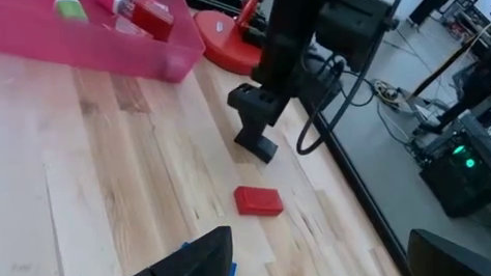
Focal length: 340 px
To center the pink tray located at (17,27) on the tool axis, the gripper moves 29.8 cm left and 8.7 cm up.
